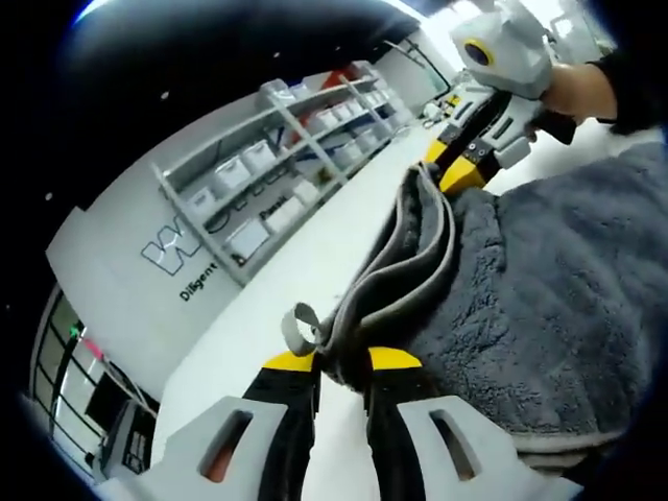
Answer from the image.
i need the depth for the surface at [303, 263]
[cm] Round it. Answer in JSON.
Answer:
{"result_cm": 47}
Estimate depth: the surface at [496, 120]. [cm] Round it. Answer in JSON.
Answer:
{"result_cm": 14}
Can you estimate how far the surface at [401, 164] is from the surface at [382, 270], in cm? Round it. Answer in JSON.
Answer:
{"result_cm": 57}
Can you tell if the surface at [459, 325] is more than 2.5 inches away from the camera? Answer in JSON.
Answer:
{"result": true}
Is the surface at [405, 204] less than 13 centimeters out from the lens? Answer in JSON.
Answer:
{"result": false}
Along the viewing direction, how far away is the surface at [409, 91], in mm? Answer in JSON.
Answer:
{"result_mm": 4100}
